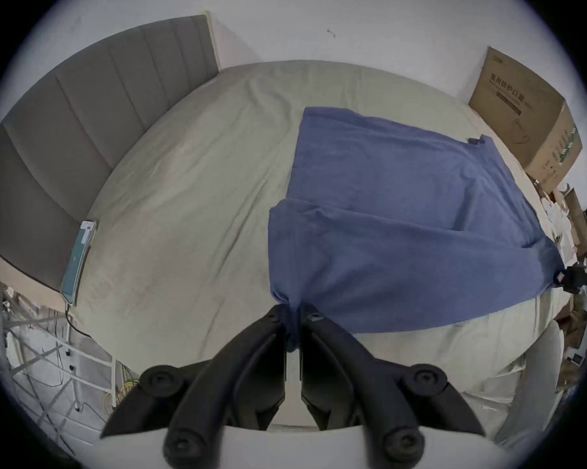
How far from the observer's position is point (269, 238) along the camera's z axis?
193 millimetres

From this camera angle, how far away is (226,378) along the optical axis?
0.153ft

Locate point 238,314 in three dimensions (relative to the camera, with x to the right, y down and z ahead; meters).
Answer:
(-0.053, 0.078, 0.161)

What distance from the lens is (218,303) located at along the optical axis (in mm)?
167

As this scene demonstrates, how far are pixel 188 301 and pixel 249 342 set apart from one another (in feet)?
0.45

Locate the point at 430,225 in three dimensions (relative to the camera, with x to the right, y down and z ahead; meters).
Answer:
(0.177, -0.011, 0.194)

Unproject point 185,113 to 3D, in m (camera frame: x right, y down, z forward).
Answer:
(-0.294, -0.329, 0.373)

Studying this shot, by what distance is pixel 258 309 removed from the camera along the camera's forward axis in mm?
164

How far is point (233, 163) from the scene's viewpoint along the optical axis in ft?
0.83

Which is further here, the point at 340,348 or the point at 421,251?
the point at 421,251

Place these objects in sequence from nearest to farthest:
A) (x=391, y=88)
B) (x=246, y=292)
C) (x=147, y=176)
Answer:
(x=246, y=292) → (x=147, y=176) → (x=391, y=88)

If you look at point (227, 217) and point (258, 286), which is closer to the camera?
point (258, 286)

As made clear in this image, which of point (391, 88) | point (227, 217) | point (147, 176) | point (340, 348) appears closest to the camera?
point (340, 348)

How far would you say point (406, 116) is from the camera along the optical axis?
333 mm

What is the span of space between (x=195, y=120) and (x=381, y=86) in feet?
1.94

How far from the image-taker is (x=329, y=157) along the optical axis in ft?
0.82

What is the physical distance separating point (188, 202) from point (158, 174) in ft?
0.39

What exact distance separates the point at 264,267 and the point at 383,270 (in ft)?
0.40

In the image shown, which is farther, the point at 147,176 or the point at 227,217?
the point at 147,176

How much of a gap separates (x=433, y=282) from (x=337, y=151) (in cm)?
22.3

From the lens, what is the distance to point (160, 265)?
18.4cm

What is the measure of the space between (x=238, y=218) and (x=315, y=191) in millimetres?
100

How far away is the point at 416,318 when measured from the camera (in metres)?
0.15
